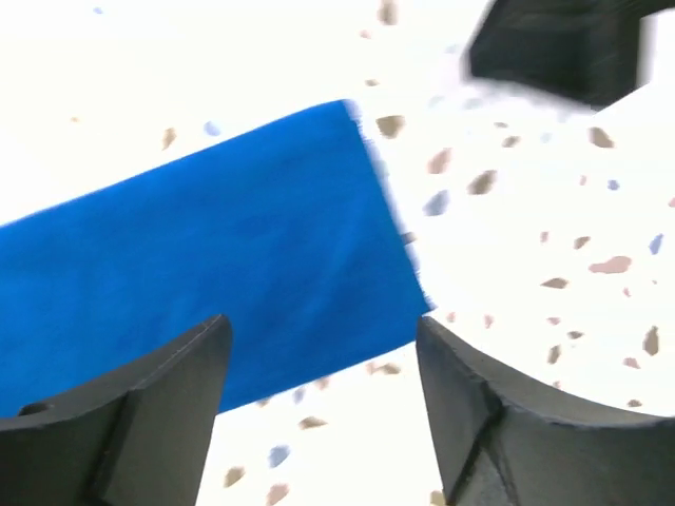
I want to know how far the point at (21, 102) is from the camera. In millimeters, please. 239 millimeters
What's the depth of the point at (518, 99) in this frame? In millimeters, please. 255 millimeters
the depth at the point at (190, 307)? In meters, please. 0.249 meters
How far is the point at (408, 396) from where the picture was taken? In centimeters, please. 26.6 centimeters
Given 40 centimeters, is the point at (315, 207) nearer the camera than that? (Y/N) Y
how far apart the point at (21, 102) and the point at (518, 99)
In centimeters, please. 29.9 centimeters
